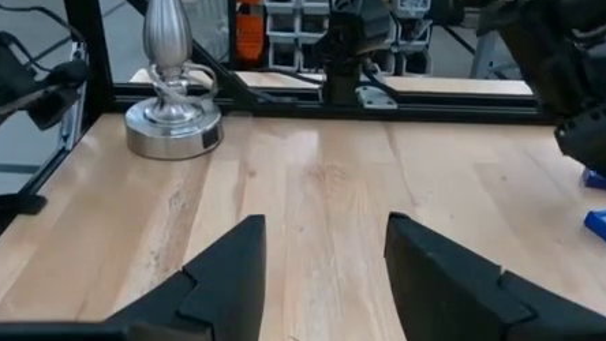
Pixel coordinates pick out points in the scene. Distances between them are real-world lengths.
the spot at (524, 291) distance from the spot at (94, 48):
0.63 m
3D dist the spot at (299, 307) to the spot at (426, 42):
2.03 m
z offset the spot at (94, 48) from the spot at (311, 209):
0.11 m
viewer distance to the spot at (524, 291):
0.07 m
viewer distance to the spot at (299, 307):
0.36 m
the spot at (426, 42) camera depth:
2.15 m
the spot at (44, 164) distance from the spot at (311, 209):
0.32 m
nearer item, the spot at (572, 32) vs the spot at (44, 164):
the spot at (572, 32)
